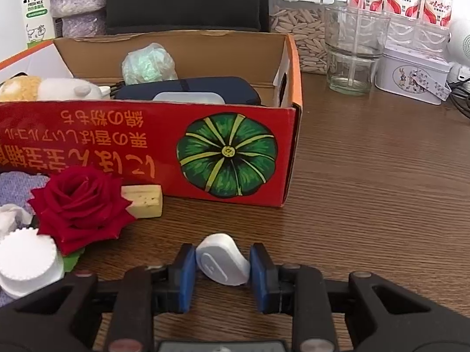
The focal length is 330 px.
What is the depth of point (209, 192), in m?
0.211
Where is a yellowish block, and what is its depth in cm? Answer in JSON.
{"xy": [147, 199], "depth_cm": 20.0}
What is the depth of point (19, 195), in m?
0.206
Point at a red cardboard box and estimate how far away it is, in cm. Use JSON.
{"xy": [216, 152], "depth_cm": 19.1}
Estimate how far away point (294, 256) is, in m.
0.178
